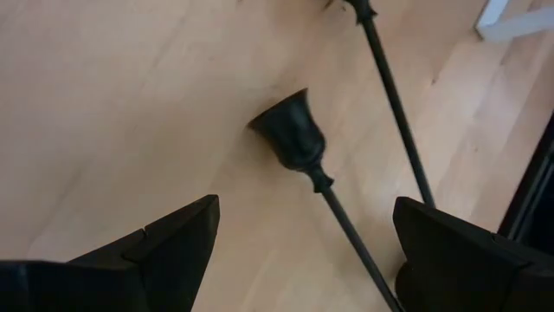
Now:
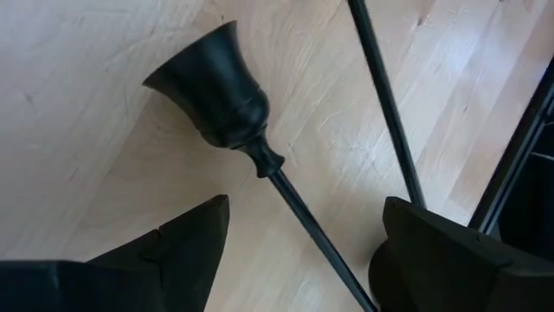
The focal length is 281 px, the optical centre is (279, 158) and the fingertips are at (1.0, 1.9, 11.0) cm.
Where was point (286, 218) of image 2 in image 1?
[328, 231]
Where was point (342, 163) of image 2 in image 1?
[373, 190]
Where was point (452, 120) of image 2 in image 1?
[465, 159]
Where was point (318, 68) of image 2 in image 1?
[355, 117]
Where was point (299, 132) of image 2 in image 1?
[340, 164]
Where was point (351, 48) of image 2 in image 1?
[379, 101]
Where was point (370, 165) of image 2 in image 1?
[395, 193]
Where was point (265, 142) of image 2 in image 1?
[321, 168]
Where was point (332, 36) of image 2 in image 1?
[366, 92]
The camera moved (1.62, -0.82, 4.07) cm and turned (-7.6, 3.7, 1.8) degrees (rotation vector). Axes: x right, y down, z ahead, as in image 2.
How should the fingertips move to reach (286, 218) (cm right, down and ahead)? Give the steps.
Match in image 1: (328, 231)
Lens distortion: small
Without the rotation = (328, 231) rotated by (7.6, -3.7, -1.8) degrees = (310, 191)
Parallax in y = 191 - 218 = -27 px
Pixels from centre = 191 - 158 = 33 px
Depth = (focal length × move down - pixels from centre × move ahead) / parallax = (281 × (-0.82) - 33 × 4.07) / (-27) = (-230.42 - 134.31) / (-27) = -364.73 / (-27) = 13.5 cm
Right of the camera = (x - centre x) × depth / focal length = (286 - 279) × 13.5 / 281 = 0.3 cm
Down from the camera = (y - centre y) × depth / focal length = (218 - 158) × 13.5 / 281 = 2.9 cm
From the fingertips = (right, down, depth) - fingertips = (0.3, 2.9, 13.5) - (1.0, 1.9, 11.0) = (-0.7, 1.0, 2.5) cm
Between the fingers? no
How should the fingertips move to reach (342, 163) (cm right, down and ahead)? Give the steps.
Match in image 1: (373, 190)
Lens distortion: small
Without the rotation = (373, 190) rotated by (7.6, -3.7, -1.8) degrees = (353, 150)
Parallax in y = 150 - 163 = -13 px
Pixels from centre = 150 - 158 = -8 px
Depth = (focal length × move down - pixels from centre × move ahead) / parallax = (281 × (-0.82) - (-8) × 4.07) / (-13) = (-230.42 - (-32.56)) / (-13) = -197.86 / (-13) = 15.2 cm
Right of the camera = (x - centre x) × depth / focal length = (342 - 279) × 15.2 / 281 = 3.4 cm
Down from the camera = (y - centre y) × depth / focal length = (163 - 158) × 15.2 / 281 = 0.3 cm
From the fingertips = (right, down, depth) - fingertips = (3.4, 0.3, 15.2) - (1.0, 1.9, 11.0) = (2.4, -1.6, 4.2) cm
Between the fingers? no
